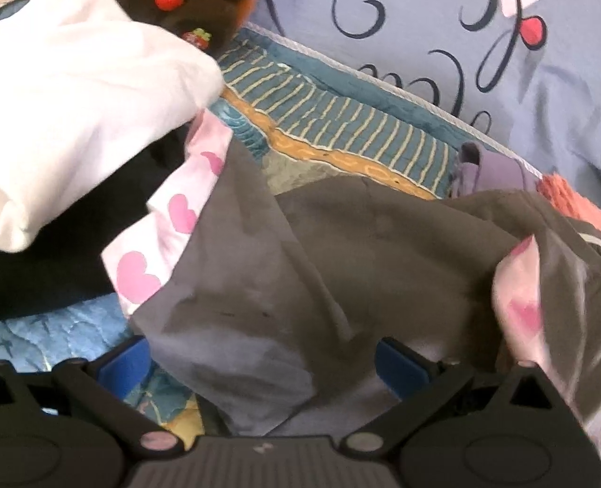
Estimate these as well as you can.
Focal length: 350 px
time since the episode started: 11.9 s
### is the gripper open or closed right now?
open

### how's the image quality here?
a bit soft and grainy, but well lit

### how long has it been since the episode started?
it's been 11.9 seconds since the episode started.

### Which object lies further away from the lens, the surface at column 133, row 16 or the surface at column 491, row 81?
The surface at column 491, row 81.

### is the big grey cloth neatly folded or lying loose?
lying loose and rumpled

